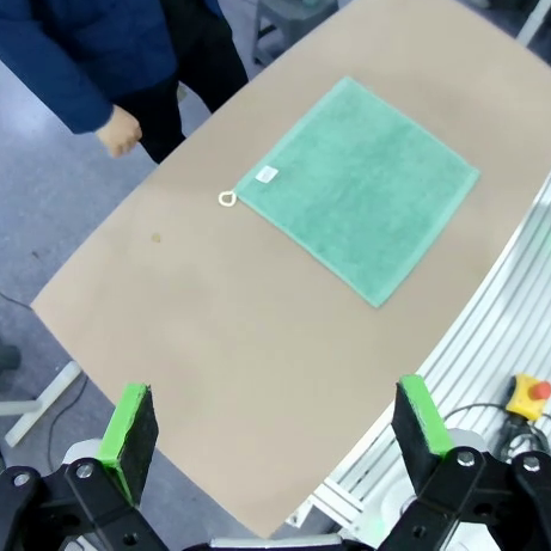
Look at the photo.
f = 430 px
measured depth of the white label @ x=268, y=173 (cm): 78
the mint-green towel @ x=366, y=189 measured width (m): 0.33
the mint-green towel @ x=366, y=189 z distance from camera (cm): 77
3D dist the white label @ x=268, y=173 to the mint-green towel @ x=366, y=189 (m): 0.18
